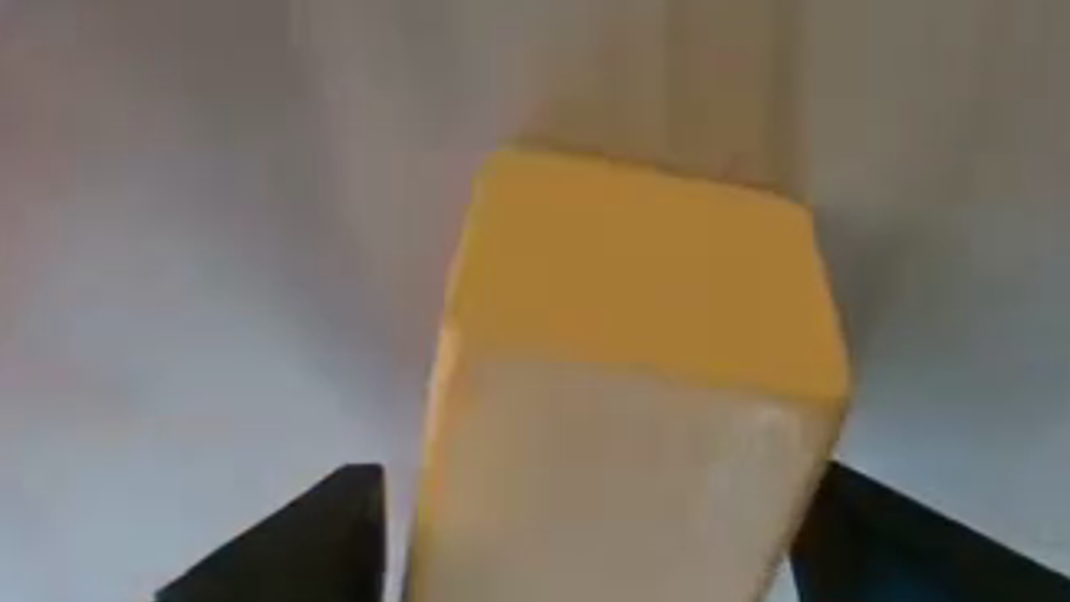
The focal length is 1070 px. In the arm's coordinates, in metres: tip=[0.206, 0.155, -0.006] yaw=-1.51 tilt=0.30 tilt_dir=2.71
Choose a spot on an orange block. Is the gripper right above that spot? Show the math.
Orange block: at (617, 521)
Going straight down, the gripper lands at: (602, 518)
Gap right in the picture: about 0.002 m
Gap up in the picture: about 0.019 m
Picture right, in the arm's axes = (cos(yaw), sin(yaw)) = (cos(-1.51), sin(-1.51)) = (0.061, -0.998)
Picture up, in the arm's axes = (-sin(yaw), cos(yaw)) = (0.998, 0.061)
Move = gap right * picture right + gap up * picture up = 0.002 * (0.061, -0.998) + 0.019 * (0.998, 0.061) = (0.019, -0.001) m
Goal = tip + move = (0.206, 0.155) + (0.019, -0.001) = (0.225, 0.154) m
Distance to move = sqrt(0.019^2 + (-0.001)^2) = 0.019 m
Lined up (within 0.02 m)? 0.019 < 0.02, so yes
